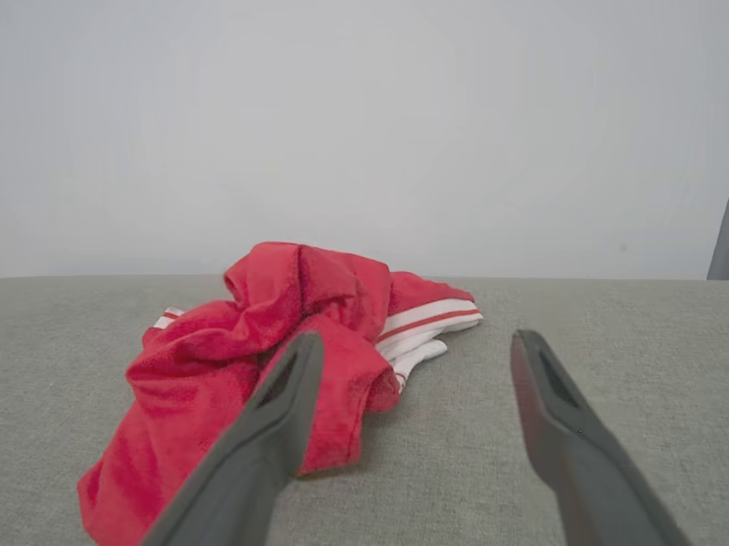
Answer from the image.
Input: Judging from the image, how far is the spot at pixel (240, 99) from the spot at pixel (467, 78)? I need it in centimetres.
Output: The distance is about 25.9 cm.
Input: Does the camera see the spot at pixel (56, 314) at a greater distance than the spot at pixel (375, 405)? Write 1 for yes and 0 for no.
Output: 1
Input: Work out whether the spot at pixel (120, 179) or the spot at pixel (115, 441) is the more distant one.
Output: I'd go with the spot at pixel (120, 179).
Input: I'd like to know the distance between the spot at pixel (51, 439) and the spot at pixel (56, 314). I need it in centimetres.
Output: It comes to 20.7 cm.
Input: Compare the depth of the spot at pixel (467, 78) and the spot at pixel (240, 99); which is closer to the camera?
Output: Should be the spot at pixel (467, 78).
Input: What distance is the spot at pixel (51, 439) from the camera at? I need it in centimetres.
Output: Somewhere near 30.6 cm.
Input: Using depth, how far is the spot at pixel (375, 405) from the spot at pixel (120, 179)? I need it in centimetres.
Output: Roughly 55.0 cm in a straight line.
